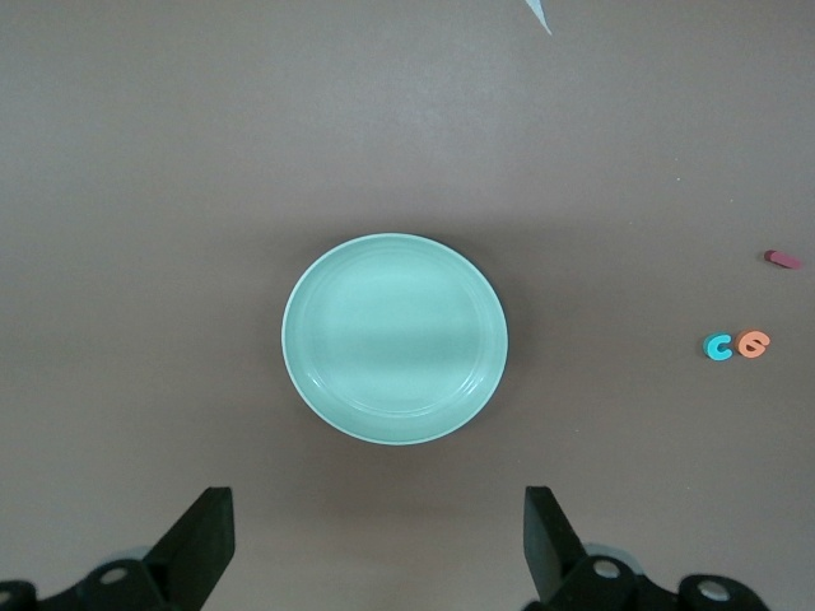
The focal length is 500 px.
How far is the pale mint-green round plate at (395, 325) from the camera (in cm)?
44.0
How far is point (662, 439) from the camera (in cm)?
47.6
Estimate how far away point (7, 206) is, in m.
0.435
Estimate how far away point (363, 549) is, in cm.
52.7
